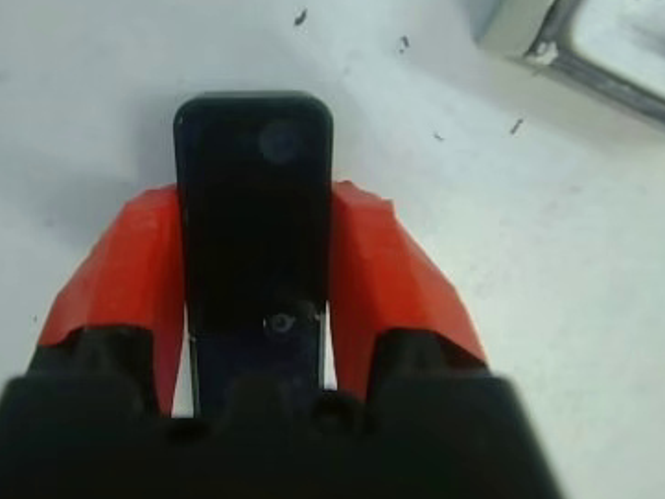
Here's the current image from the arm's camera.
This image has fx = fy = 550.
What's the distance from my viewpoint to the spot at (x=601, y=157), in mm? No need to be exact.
115 mm
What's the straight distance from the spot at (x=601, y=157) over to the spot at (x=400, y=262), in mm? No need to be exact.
53 mm
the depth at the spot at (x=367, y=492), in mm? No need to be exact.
51 mm
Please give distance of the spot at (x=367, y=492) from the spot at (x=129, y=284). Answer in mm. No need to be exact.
45 mm
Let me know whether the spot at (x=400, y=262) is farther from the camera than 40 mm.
yes
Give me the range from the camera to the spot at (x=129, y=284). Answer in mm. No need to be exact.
77 mm
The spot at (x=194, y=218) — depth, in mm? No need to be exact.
102 mm
